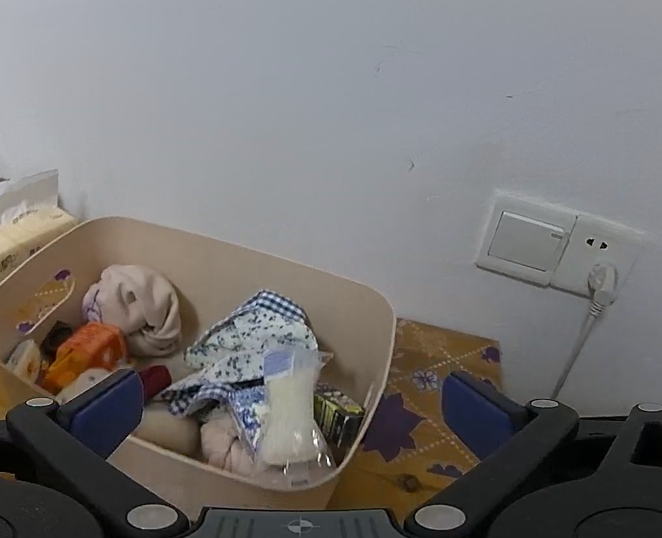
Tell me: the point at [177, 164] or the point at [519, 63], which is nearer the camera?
The point at [519, 63]

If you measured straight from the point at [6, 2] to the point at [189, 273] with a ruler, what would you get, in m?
0.413 meters

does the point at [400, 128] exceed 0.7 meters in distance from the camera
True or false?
False

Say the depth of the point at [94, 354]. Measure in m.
0.355 meters

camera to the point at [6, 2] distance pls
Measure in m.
0.423 meters

